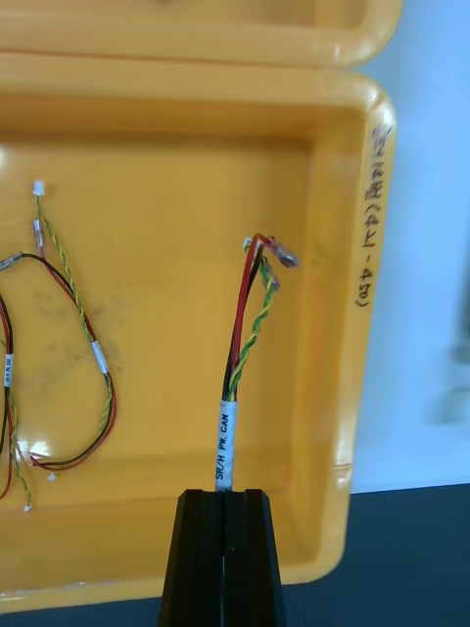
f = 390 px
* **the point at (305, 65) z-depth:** 16.9 centimeters
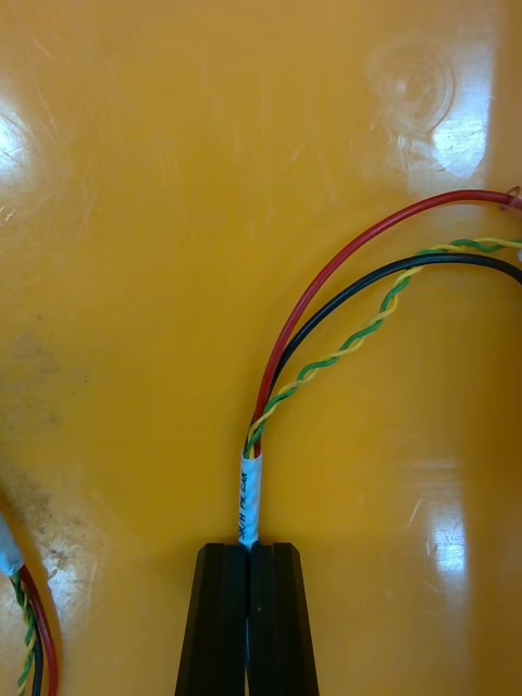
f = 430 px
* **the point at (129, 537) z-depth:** 9.8 centimeters
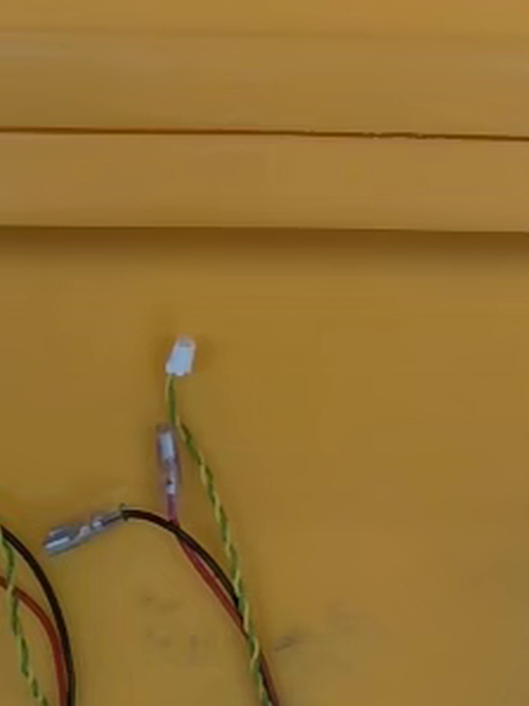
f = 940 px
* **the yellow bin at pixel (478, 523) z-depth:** 23.5 centimeters
